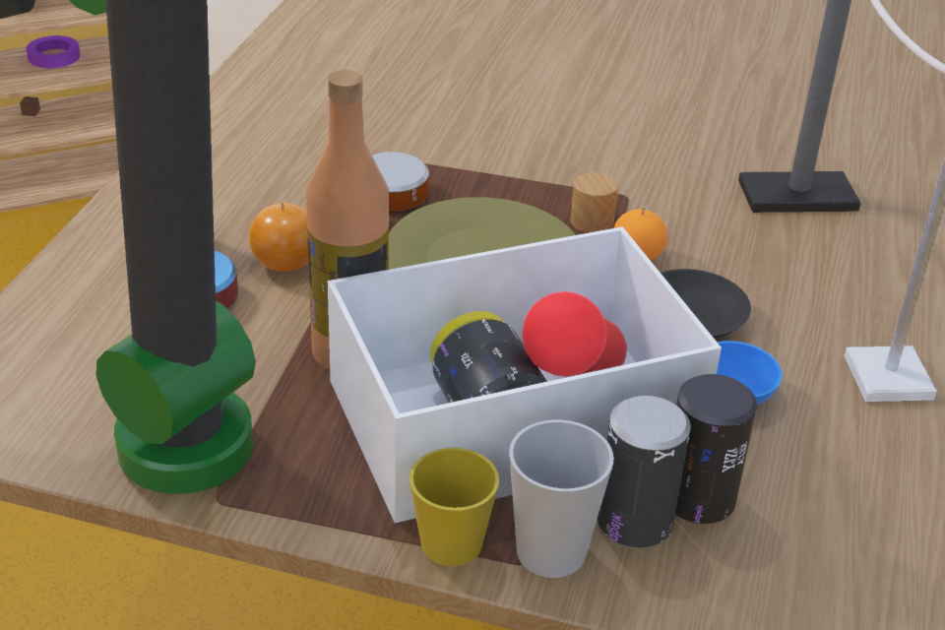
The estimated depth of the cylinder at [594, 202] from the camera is 5.1 ft.
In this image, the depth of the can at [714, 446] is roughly 3.8 ft.
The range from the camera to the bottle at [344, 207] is 4.1 ft.
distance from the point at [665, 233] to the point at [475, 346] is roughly 1.1 ft
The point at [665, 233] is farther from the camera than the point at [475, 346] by 0.8 ft.
